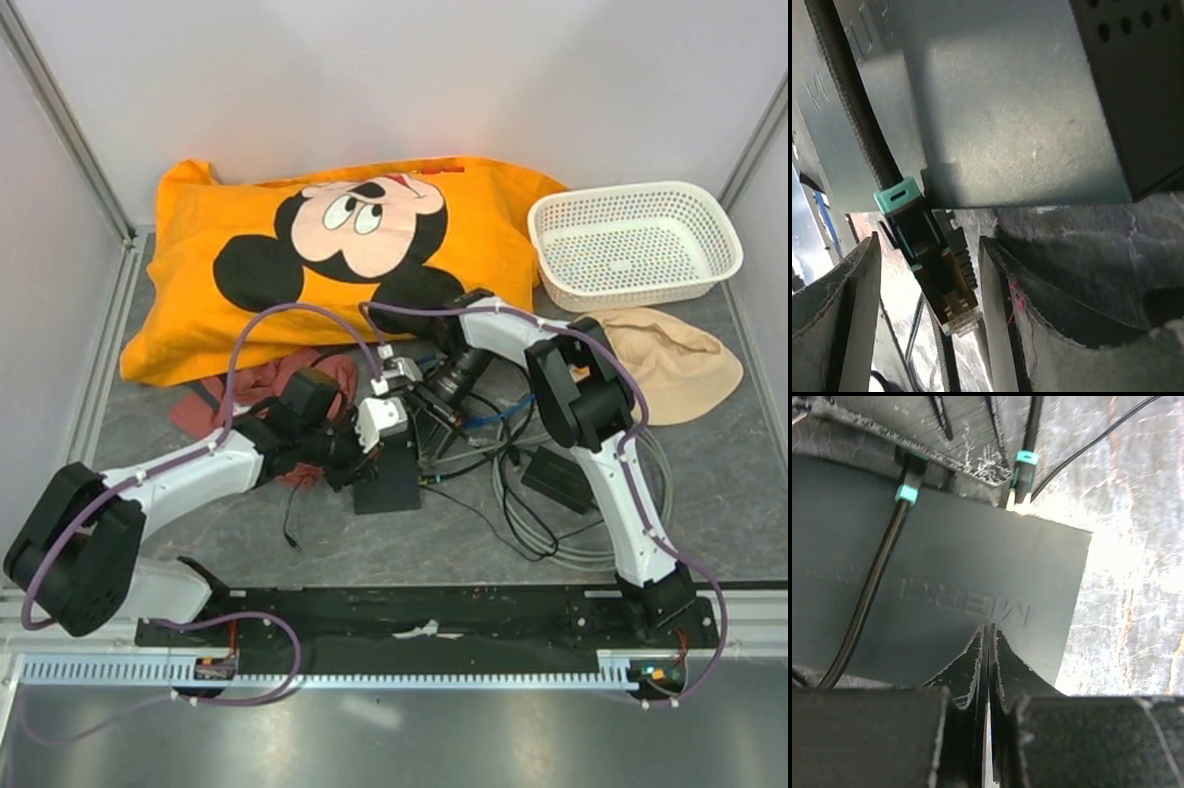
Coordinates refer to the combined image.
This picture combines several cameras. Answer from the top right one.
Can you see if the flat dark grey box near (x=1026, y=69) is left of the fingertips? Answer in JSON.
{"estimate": false}

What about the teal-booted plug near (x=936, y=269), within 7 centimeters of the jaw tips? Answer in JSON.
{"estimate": true}

